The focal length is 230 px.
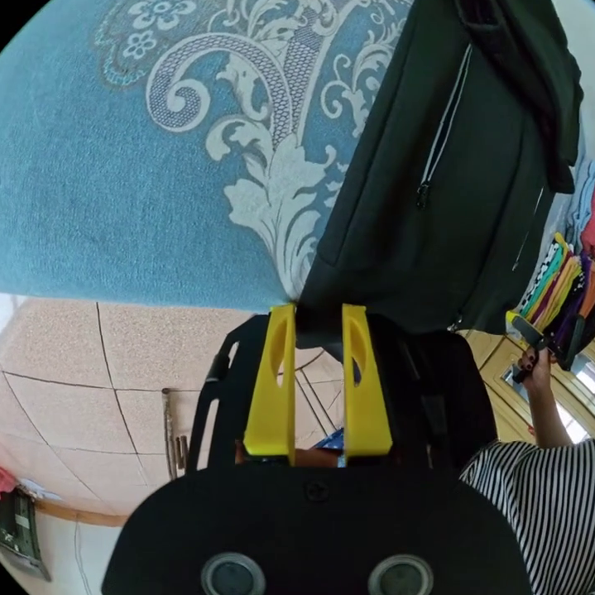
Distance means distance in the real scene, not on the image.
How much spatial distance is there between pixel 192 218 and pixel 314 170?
87 mm

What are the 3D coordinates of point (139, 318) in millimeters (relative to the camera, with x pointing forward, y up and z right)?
(701, -62, -551)

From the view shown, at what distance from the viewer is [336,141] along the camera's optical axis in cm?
14.1

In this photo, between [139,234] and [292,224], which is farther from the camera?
[292,224]

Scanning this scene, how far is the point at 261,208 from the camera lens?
14.6cm

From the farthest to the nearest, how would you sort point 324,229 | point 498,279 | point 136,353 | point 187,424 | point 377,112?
1. point 187,424
2. point 136,353
3. point 498,279
4. point 324,229
5. point 377,112

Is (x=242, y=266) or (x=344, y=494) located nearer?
(x=344, y=494)

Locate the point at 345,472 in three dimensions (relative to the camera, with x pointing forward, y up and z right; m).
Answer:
(0.047, -0.044, 0.011)

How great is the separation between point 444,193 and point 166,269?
0.827ft

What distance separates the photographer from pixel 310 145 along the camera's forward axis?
137 mm

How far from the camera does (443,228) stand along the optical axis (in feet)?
0.688

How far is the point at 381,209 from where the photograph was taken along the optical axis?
154mm

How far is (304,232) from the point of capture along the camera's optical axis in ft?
0.547

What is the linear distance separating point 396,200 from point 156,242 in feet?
0.564

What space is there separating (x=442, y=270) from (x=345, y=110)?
0.651 feet

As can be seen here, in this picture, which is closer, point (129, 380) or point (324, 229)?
point (324, 229)

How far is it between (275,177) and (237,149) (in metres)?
0.030

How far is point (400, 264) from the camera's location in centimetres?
20.2

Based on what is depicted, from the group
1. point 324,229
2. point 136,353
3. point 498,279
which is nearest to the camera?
point 324,229

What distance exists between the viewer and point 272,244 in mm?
160

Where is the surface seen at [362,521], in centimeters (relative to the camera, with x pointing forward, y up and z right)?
(3.5, -5.0, 1.4)

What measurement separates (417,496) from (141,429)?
135.9 cm

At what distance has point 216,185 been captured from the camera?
0.127m
